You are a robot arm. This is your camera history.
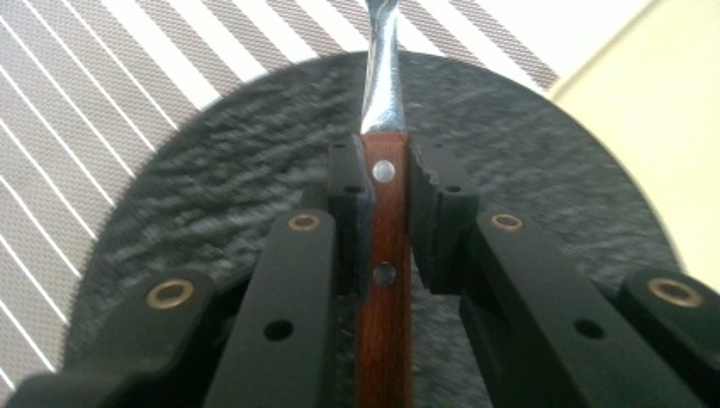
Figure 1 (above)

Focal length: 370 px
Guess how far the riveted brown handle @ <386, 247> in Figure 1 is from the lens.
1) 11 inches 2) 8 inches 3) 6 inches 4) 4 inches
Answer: 4
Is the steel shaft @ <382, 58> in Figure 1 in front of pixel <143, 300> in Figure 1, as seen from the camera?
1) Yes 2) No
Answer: 2
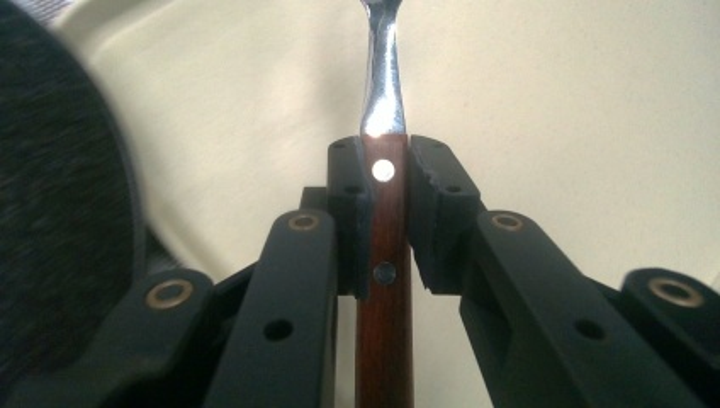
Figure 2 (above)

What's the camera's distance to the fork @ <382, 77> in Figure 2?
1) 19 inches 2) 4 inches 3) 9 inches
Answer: 2
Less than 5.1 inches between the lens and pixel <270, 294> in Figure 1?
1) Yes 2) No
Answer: 1
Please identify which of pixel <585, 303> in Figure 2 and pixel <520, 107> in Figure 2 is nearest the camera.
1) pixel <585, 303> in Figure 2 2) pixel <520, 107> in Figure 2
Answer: 1
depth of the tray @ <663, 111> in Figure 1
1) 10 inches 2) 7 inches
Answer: 2
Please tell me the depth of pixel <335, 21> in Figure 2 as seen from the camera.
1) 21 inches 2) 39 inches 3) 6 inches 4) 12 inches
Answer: 3
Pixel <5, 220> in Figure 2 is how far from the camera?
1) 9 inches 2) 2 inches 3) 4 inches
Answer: 3
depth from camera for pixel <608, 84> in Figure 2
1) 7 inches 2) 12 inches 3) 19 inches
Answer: 1
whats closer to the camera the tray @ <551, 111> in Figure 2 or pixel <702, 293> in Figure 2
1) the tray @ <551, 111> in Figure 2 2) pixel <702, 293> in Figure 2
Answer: 2
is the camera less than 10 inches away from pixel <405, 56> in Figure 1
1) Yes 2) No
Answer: 1
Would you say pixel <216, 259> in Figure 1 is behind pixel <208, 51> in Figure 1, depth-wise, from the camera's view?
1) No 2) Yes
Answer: 1
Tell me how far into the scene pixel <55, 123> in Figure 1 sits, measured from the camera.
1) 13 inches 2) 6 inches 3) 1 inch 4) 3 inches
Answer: 2
